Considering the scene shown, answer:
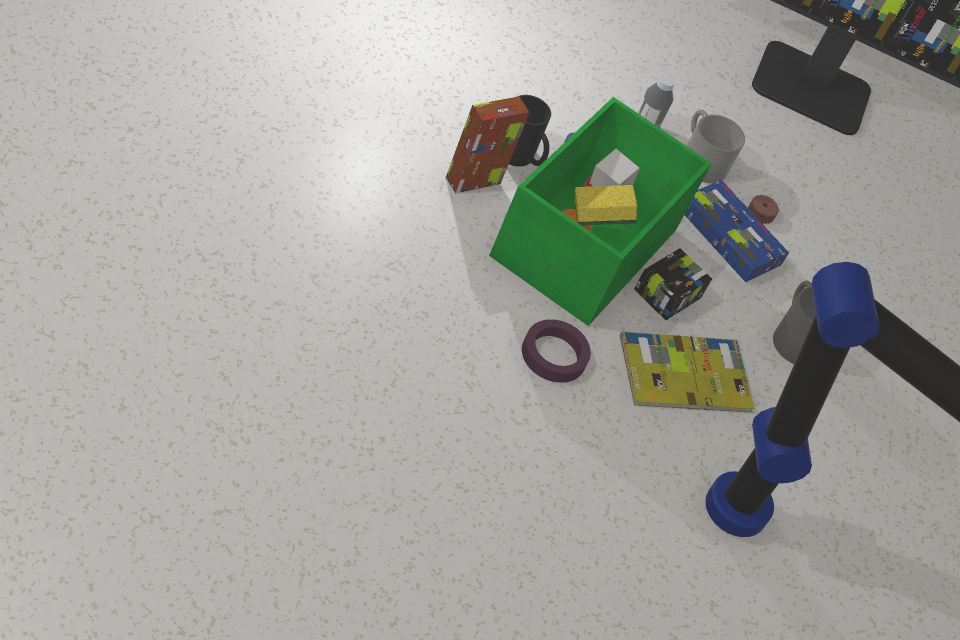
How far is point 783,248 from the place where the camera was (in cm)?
293.5

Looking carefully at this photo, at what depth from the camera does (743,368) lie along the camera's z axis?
9.095ft

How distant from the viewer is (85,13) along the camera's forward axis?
2889 millimetres

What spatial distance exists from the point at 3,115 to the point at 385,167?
0.62 m

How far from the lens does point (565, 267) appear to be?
270.7cm

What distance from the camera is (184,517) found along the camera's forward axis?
92.13 inches

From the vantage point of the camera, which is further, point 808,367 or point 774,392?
point 774,392

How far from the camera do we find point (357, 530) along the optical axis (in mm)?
2401

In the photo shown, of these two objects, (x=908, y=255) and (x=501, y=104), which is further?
(x=908, y=255)

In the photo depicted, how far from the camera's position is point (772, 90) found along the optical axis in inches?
127.34

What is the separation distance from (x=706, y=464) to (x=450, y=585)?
49.0 centimetres

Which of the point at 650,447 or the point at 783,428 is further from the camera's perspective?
the point at 650,447

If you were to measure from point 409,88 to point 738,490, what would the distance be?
94.4 cm

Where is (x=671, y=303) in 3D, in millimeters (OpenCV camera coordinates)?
(311, -27, 2779)

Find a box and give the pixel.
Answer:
(487, 144)

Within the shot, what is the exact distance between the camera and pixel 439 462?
2510 millimetres

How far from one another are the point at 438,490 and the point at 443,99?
2.672 ft

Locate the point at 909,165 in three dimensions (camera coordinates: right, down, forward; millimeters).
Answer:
(808, -291, 3221)
